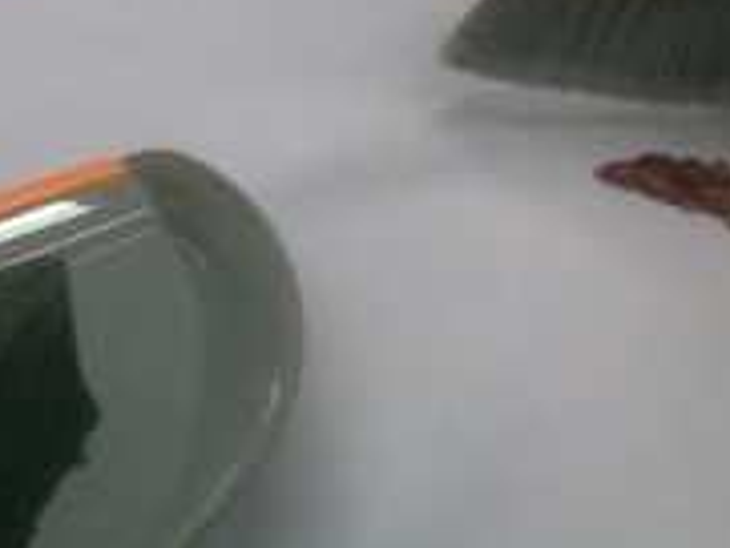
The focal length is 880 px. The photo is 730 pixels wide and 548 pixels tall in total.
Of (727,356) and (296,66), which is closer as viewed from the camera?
(727,356)

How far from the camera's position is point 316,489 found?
19.0 centimetres

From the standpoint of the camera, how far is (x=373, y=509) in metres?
0.187

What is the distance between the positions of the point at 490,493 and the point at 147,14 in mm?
253

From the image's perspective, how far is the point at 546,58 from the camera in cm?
30.3

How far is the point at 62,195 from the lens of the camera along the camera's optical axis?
248mm

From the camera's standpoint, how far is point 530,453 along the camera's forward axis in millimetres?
202

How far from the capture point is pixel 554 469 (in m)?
0.198

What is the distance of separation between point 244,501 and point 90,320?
0.064 m

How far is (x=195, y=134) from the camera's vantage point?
29.0 centimetres

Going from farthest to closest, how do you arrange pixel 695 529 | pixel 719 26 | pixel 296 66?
pixel 296 66
pixel 719 26
pixel 695 529

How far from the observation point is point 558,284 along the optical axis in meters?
0.248

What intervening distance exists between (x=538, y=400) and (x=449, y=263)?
0.053 metres

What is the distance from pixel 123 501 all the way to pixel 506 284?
4.65 inches

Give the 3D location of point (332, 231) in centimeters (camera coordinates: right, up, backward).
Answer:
(-0.9, 1.3, -25.8)

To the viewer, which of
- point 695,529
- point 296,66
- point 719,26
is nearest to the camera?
point 695,529

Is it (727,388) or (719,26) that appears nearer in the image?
(727,388)

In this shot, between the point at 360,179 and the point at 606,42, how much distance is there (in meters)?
0.102

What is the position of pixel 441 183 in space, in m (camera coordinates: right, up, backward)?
(0.025, 0.029, -0.282)

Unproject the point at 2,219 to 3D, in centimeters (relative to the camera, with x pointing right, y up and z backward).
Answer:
(-9.9, 1.5, -24.0)

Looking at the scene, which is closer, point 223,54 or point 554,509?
point 554,509

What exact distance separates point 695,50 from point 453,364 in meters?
0.161

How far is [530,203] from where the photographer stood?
0.907 feet
